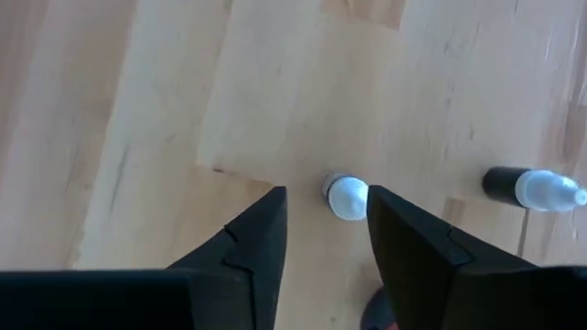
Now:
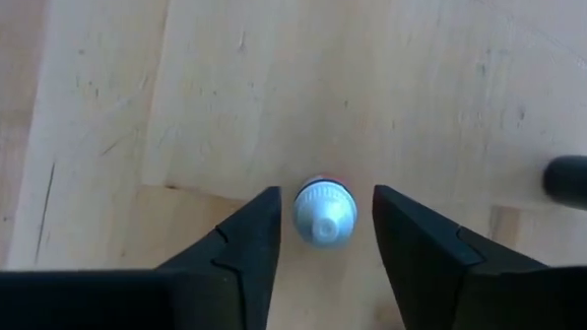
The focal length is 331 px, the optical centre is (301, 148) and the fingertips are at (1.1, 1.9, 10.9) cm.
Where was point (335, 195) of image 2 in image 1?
[345, 185]
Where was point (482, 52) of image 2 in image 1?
[448, 89]
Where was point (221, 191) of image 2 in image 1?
[256, 176]
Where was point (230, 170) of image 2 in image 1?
[263, 159]
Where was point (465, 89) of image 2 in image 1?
[435, 115]
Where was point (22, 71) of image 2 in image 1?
[106, 74]
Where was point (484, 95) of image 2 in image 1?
[448, 120]
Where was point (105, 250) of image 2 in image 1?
[164, 216]
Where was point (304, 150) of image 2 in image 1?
[318, 148]
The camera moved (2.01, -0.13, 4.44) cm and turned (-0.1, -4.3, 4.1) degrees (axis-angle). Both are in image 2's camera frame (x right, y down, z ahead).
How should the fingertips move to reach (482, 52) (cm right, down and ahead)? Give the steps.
Same point in image 1: (448, 89)
Lens distortion: small
Without the rotation = (448, 89) rotated by (0.1, 4.3, -4.1) degrees = (474, 75)
Shift in y = 75 - 52 = 23 px
Pixels from centre = 75 - 148 = -73 px
Depth = (focal length * move down - pixels from centre * move ahead) / shift = (331 * (-0.13) - (-73) * 4.44) / 23 = (-43.03 - (-324.12)) / 23 = 281.09 / 23 = 12.2 cm
Right of the camera = (x - centre x) * depth / focal length = (482 - 301) * 12.2 / 331 = 6.7 cm
Down from the camera = (y - centre y) * depth / focal length = (52 - 148) * 12.2 / 331 = -3.5 cm
From the fingertips = (right, down, depth) - fingertips = (6.7, -3.5, 12.2) - (1.1, 1.9, 10.9) = (5.6, -5.4, 1.3) cm
Would the fingertips close on that exact spot? no
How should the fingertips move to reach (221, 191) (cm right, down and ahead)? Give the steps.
Same point in image 1: (256, 176)
Lens distortion: small
Without the rotation = (256, 176) rotated by (0.1, 4.3, -4.1) degrees = (283, 177)
Shift in x = 283 - 221 = 62 px
Pixels from centre = 283 - 301 = -18 px
Depth = (focal length * move right - pixels from centre * move ahead) / shift = (331 * 2.01 - (-18) * 4.44) / 62 = (665.31 - (-79.92)) / 62 = 745.23 / 62 = 12.0 cm
Right of the camera = (x - centre x) * depth / focal length = (221 - 301) * 12.0 / 331 = -2.9 cm
Down from the camera = (y - centre y) * depth / focal length = (191 - 148) * 12.0 / 331 = 1.6 cm
From the fingertips = (right, down, depth) - fingertips = (-2.9, 1.6, 12.0) - (1.1, 1.9, 10.9) = (-4.0, -0.3, 1.1) cm
Would the fingertips close on that exact spot? maybe
